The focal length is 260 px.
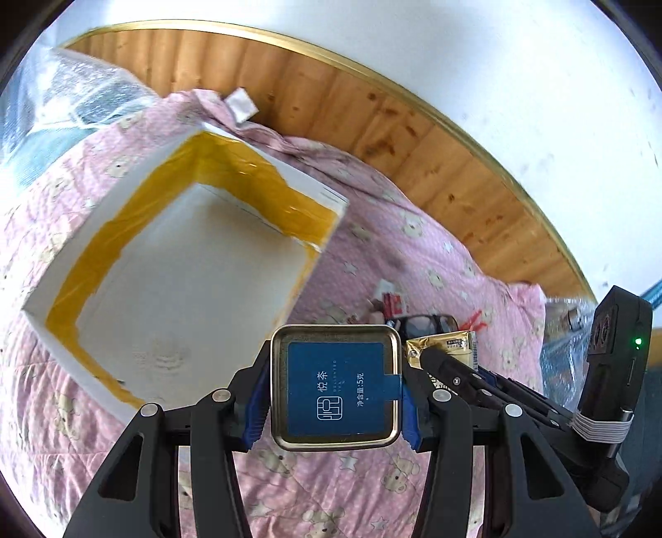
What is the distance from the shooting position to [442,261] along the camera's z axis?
496 mm

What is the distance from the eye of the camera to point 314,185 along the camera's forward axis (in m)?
0.290

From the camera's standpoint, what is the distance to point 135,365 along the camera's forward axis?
0.220 m

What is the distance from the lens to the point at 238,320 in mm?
299

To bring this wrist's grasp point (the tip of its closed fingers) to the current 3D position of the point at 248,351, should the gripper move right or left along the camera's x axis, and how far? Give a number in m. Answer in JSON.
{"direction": "left", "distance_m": 0.099}

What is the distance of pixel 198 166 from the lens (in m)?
0.308

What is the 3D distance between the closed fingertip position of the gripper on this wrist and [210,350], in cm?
20.4

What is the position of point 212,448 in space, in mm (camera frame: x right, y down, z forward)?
(-32, 46, 53)

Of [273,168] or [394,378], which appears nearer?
[394,378]

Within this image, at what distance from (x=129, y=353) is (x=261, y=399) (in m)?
0.257

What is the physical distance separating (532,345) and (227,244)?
2.492 feet

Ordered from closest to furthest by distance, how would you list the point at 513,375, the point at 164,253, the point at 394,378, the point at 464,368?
1. the point at 394,378
2. the point at 464,368
3. the point at 164,253
4. the point at 513,375

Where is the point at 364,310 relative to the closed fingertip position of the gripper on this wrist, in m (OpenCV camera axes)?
(0.052, 0.011, 0.252)

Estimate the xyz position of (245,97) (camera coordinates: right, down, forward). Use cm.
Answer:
(-15.5, -33.3, 35.6)

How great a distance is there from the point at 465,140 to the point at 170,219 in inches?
19.45

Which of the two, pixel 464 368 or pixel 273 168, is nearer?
pixel 464 368

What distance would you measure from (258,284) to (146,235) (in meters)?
0.175

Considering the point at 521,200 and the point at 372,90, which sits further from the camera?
the point at 521,200

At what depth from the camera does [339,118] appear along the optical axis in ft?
1.295

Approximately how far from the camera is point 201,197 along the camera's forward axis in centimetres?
33.7

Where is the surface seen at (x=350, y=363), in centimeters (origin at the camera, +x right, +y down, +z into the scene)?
(0.7, 3.1, 9.2)

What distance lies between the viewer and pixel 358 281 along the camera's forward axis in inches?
15.90

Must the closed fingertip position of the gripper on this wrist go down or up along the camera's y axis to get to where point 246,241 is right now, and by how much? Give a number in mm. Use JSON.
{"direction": "up", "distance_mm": 91}

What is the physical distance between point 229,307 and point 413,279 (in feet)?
1.046

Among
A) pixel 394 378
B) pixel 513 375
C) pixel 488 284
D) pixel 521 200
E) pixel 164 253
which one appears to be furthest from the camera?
pixel 488 284

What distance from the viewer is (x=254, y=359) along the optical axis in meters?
0.288

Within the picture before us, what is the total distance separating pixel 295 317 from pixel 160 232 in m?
0.226
